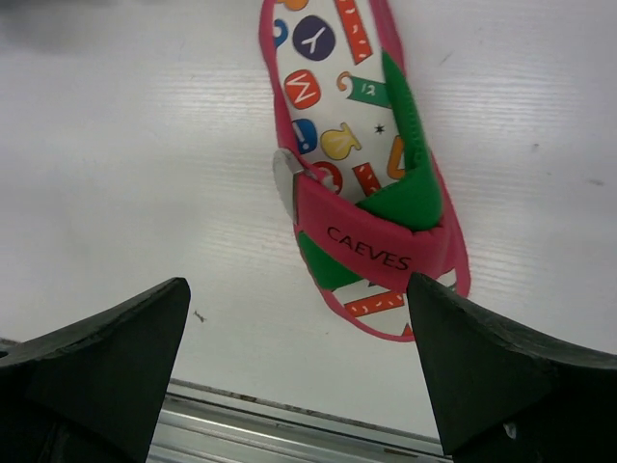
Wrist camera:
How far do you reckon the upright flip-flop near [366, 183] is from the surface at [492, 447]? A rough figure will do. roughly 171 mm
I want to know how far the surface at [380, 52] is from the camera. A rough figure will do. roughly 217 mm
Tell me how far into the scene the upright flip-flop near [366, 183] sits, measured from the camera. A rough figure will do. roughly 234 mm
Find the distance between the surface at [125, 47] and the surface at [380, 52]. A rough figure will do. roughly 201 mm
